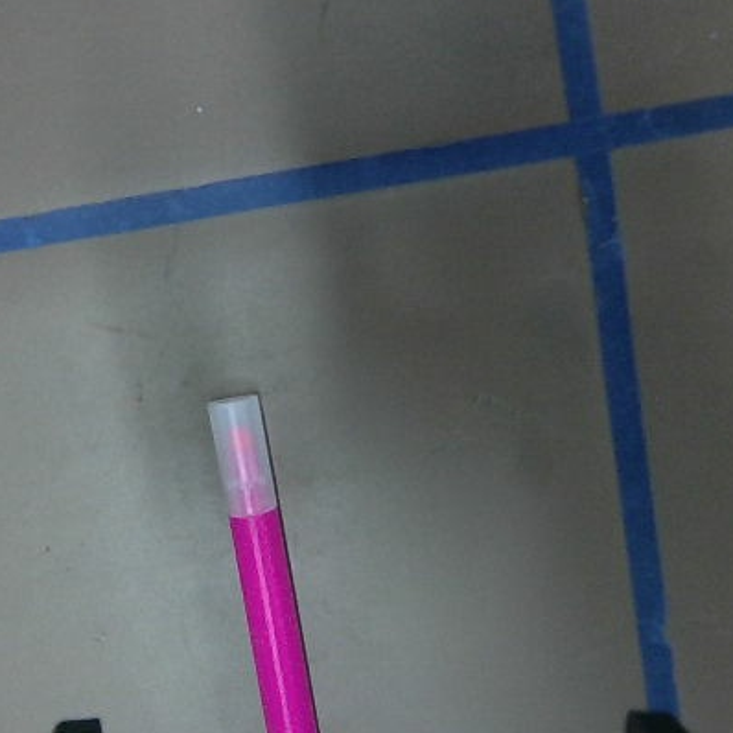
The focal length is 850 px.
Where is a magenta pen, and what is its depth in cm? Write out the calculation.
Position in the image: (236, 417)
Endpoints: (246, 611), (295, 602)
Apparent size = √((295 - 246)² + (611 - 602)²) = 50 px
Physical size ≈ 1.5 cm
Distance = focal length × physical size / apparent size = 850 × 1.5 / 50 = 25.5 cm
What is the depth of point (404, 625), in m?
0.27
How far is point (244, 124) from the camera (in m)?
0.25
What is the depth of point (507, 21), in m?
0.25
